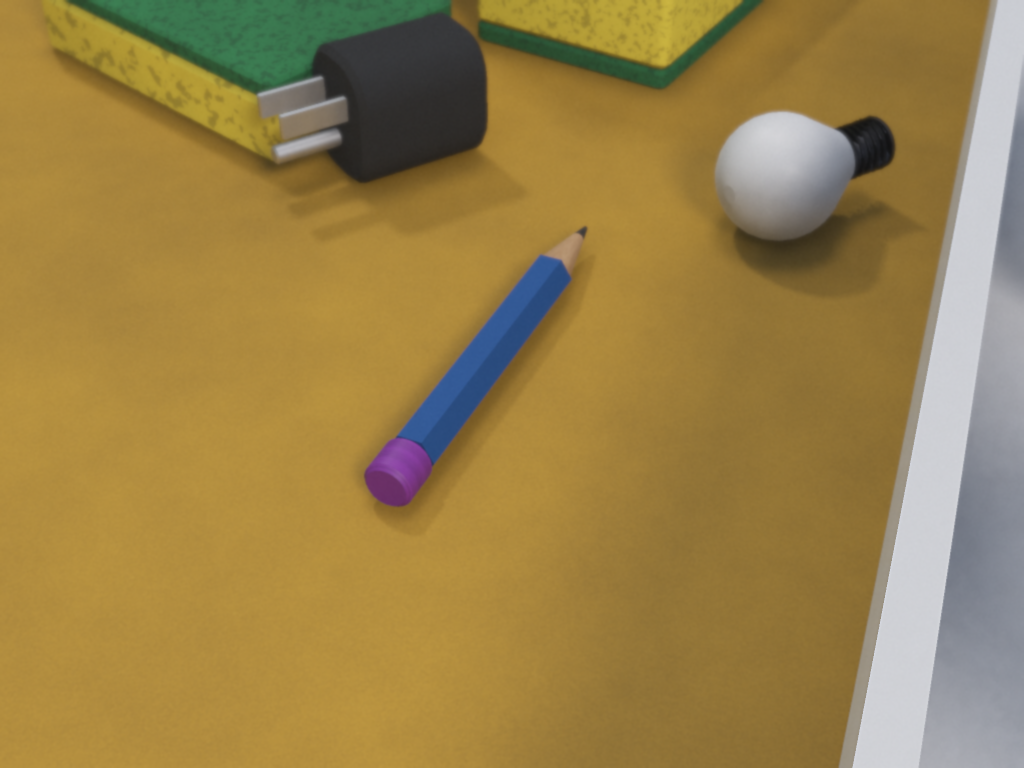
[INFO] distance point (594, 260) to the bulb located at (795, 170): 52 mm.
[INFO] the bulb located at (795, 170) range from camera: 342 mm.
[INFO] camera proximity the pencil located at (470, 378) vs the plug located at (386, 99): The pencil.
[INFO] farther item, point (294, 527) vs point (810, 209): Point (810, 209).
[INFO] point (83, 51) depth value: 431 mm.
